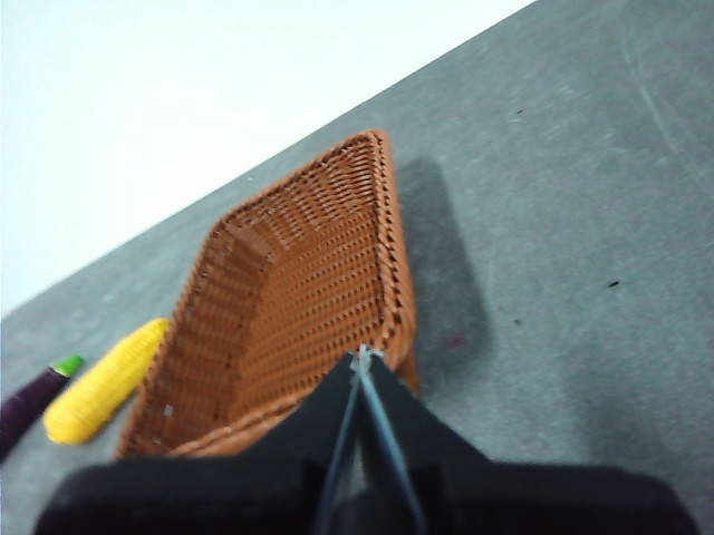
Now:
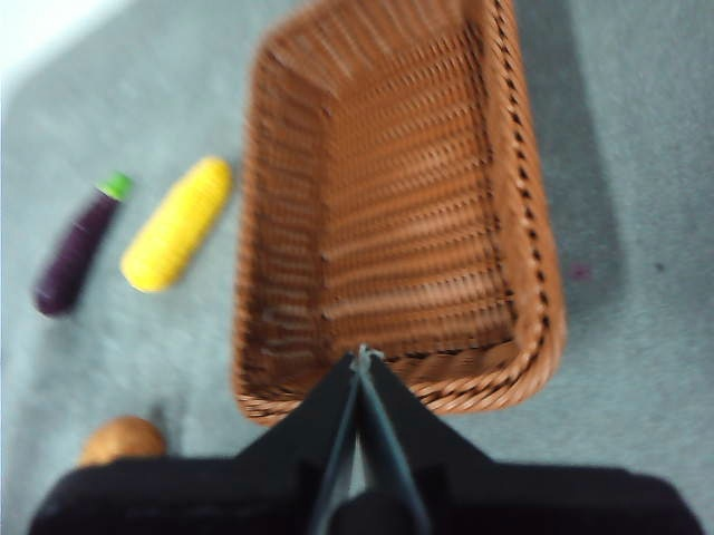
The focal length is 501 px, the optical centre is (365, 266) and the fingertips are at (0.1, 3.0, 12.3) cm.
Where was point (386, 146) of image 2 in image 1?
[307, 283]
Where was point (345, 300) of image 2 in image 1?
[252, 406]
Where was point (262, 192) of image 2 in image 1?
[192, 314]
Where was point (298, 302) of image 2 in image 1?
[205, 409]
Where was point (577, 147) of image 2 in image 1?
[451, 260]
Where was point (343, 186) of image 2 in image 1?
[267, 318]
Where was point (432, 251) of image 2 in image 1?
[334, 346]
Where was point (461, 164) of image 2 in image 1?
[363, 281]
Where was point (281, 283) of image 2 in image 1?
[192, 389]
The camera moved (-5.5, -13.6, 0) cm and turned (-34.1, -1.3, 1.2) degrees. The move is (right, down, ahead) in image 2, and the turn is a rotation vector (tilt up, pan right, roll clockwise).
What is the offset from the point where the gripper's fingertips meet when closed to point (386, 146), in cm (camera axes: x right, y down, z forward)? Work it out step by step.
Match in image 1: (307, 283)
Lens distortion: small
Corrected for the turn = (307, 283) rotated by (34.1, 1.3, -1.2) degrees = (306, -47)
Parallax in y = -47 - 146 = -193 px
Pixels from centre = -47 - 266 = -313 px
Depth = (focal length × move down - pixels from centre × move ahead) / parallax = (501 × (-13.6) - (-313) × 0) / (-193) = (-6813.6 - 0) / (-193) = -6813.6 / (-193) = 35.3 cm
Right of the camera = (x - centre x) × depth / focal length = (386 - 365) × 35.3 / 501 = 1.5 cm
Down from the camera = (y - centre y) × depth / focal length = (146 - 266) × 35.3 / 501 = -8.5 cm
From the fingertips = (right, down, depth) - fingertips = (1.5, -8.5, 35.3) - (0.1, 3.0, 12.3) = (1.4, -11.5, 23.0) cm
Would closing now pinch that exact spot? no
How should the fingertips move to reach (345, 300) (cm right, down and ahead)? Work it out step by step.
Match in image 1: (252, 406)
Lens distortion: small
Corrected for the turn = (252, 406) rotated by (34.1, 1.3, -1.2) degrees = (262, 101)
Parallax in y = 101 - 300 = -199 px
Pixels from centre = 101 - 266 = -165 px
Depth = (focal length × move down - pixels from centre × move ahead) / parallax = (501 × (-13.6) - (-165) × 0) / (-199) = (-6813.6 - 0) / (-199) = -6813.6 / (-199) = 34.2 cm
Right of the camera = (x - centre x) × depth / focal length = (345 - 365) × 34.2 / 501 = -1.4 cm
Down from the camera = (y - centre y) × depth / focal length = (300 - 266) × 34.2 / 501 = 2.3 cm
From the fingertips = (right, down, depth) - fingertips = (-1.4, 2.3, 34.2) - (0.1, 3.0, 12.3) = (-1.5, -0.7, 21.9) cm
Would closing now pinch that exact spot? no
